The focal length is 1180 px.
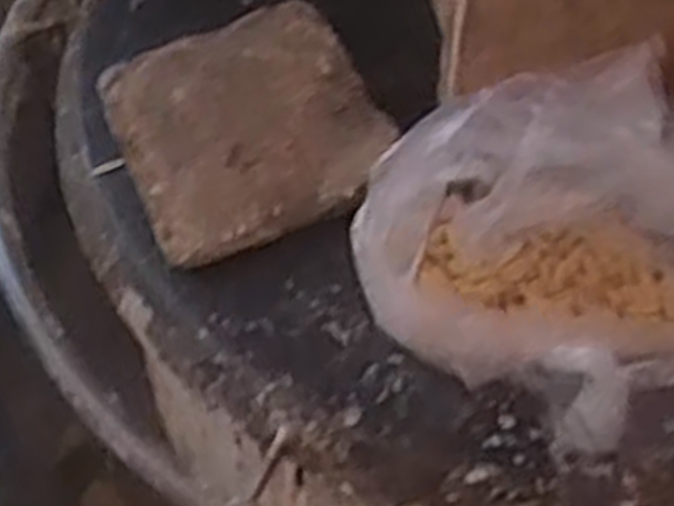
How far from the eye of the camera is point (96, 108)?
30.08 inches

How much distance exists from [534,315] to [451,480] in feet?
0.325

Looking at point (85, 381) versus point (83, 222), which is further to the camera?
point (83, 222)

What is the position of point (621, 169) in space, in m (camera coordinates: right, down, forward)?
(0.147, -0.043, 0.630)

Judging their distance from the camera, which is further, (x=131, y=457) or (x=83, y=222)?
(x=83, y=222)

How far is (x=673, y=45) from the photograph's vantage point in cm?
69.8

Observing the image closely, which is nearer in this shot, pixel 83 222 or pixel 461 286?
pixel 461 286

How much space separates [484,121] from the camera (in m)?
0.635

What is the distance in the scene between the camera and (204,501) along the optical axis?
2.044 ft

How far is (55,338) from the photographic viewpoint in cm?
68.7

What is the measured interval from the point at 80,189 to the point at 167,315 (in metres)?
0.122

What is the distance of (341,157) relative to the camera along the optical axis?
711 mm

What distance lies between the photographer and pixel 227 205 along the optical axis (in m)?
0.689

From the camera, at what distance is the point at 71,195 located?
2.442ft

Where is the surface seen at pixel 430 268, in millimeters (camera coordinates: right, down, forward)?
(51, 9, 665)

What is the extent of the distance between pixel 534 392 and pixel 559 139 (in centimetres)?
13.2

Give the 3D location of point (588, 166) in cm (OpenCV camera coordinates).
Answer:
(13.0, -4.5, 63.0)

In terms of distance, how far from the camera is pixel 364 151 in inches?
28.04

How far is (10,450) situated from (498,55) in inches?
34.25

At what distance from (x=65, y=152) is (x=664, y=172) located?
37.4 cm

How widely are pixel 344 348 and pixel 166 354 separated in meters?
0.105
